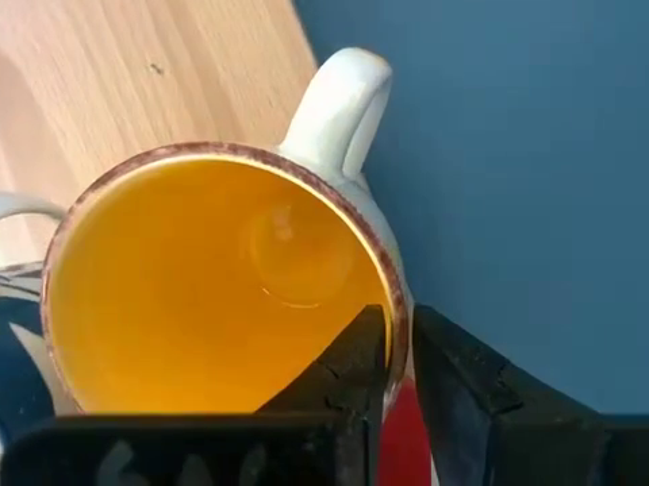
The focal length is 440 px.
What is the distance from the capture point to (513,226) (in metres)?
0.22

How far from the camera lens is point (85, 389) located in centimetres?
11.2

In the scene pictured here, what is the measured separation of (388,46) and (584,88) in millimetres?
99

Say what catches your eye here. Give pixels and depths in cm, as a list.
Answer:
- orange mug (215, 289): 14.6 cm

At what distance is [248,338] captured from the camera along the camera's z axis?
0.481ft

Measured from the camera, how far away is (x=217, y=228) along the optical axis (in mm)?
140

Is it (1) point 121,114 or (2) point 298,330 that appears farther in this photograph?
(1) point 121,114

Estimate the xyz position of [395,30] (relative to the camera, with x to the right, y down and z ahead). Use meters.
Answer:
(0.035, -0.106, 0.215)

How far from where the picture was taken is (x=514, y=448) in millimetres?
49

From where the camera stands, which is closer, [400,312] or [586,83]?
[400,312]

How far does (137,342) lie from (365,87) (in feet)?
0.30

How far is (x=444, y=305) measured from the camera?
23.8cm

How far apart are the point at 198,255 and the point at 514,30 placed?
18.2cm

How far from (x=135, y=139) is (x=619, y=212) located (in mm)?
239

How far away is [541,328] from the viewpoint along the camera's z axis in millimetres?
232

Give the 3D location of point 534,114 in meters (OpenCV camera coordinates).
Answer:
(0.105, -0.065, 0.212)

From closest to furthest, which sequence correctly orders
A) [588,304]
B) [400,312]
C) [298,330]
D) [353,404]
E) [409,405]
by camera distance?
1. [353,404]
2. [400,312]
3. [298,330]
4. [409,405]
5. [588,304]

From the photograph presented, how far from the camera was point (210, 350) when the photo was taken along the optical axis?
13.9 cm
